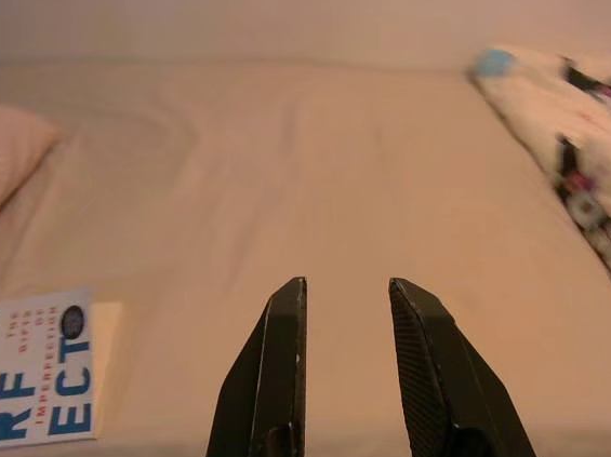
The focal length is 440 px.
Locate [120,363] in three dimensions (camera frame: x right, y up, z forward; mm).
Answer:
(-194, -143, 467)

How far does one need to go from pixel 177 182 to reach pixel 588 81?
91.0 cm

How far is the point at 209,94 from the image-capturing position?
88.3 cm

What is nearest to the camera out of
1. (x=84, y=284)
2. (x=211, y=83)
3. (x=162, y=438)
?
(x=162, y=438)

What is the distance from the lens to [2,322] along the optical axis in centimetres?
47.1

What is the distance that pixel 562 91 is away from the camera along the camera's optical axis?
903 mm

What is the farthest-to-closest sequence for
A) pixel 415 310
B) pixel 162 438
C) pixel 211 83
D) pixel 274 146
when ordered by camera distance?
pixel 211 83 → pixel 274 146 → pixel 162 438 → pixel 415 310

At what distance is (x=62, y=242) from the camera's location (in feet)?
1.980

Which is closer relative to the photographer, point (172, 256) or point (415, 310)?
point (415, 310)

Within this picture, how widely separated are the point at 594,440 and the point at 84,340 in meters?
0.527

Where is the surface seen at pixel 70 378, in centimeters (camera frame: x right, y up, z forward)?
(-23.2, -14.9, 43.9)

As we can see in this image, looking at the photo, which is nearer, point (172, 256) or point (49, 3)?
point (172, 256)

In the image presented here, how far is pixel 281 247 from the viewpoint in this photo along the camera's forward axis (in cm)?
58.0

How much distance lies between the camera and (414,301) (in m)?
0.090

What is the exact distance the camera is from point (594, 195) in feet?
2.134

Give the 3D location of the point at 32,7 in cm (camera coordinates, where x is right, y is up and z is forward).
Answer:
(-55.1, 44.9, 91.4)

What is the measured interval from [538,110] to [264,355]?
3.048 ft

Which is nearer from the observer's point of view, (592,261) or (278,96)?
(592,261)

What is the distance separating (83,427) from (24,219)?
35.6cm

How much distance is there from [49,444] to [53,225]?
316 millimetres

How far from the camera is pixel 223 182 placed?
0.688 m

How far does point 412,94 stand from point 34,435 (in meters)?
0.845

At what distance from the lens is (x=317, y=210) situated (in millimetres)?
639
